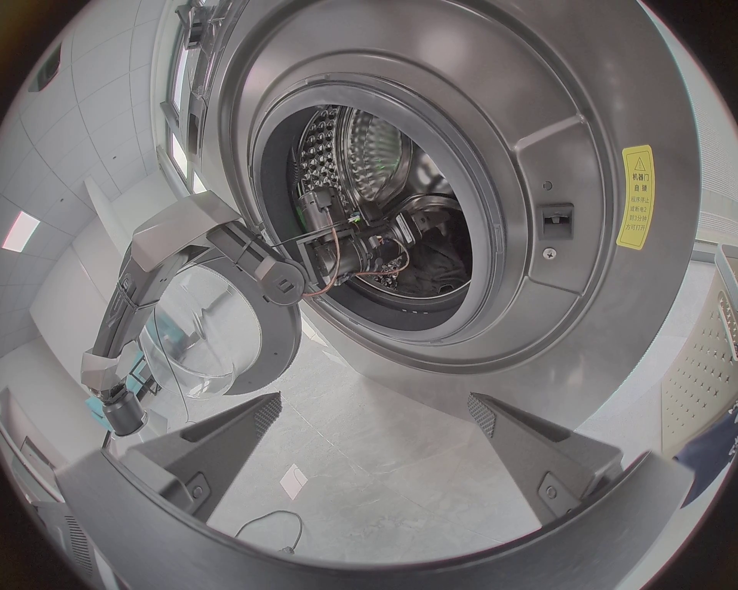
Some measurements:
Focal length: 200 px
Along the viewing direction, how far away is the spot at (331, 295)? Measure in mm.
354 mm or so.
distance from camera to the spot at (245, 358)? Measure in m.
Close to 0.378 m.
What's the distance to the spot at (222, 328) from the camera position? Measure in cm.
31.0 cm or so.
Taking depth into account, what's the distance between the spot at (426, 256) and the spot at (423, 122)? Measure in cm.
I'd say 29.1 cm.
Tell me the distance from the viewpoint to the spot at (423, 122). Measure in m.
I'd estimate 0.089 m.
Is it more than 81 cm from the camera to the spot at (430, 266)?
nope
